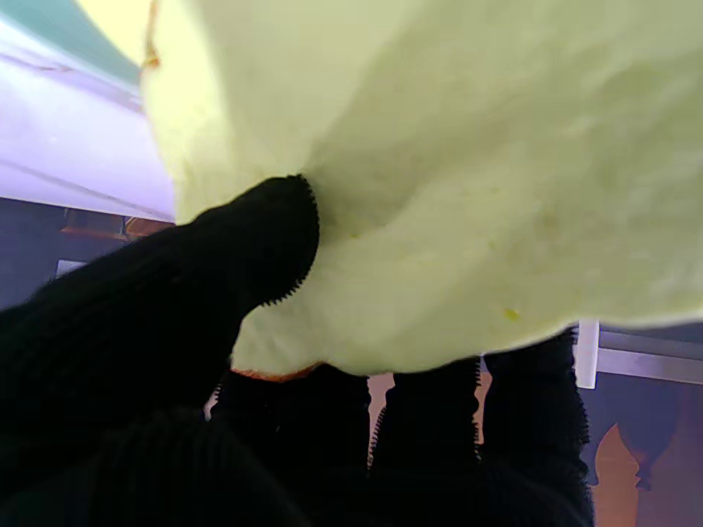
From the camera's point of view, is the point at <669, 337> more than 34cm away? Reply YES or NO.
YES.

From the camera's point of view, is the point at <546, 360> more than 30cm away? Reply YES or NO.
NO.

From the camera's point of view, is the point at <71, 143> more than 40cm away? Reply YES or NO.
NO.

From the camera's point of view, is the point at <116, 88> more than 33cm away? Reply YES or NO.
NO.

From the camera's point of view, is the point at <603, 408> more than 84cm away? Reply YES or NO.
NO.

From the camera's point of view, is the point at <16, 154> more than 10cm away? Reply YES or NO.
YES.

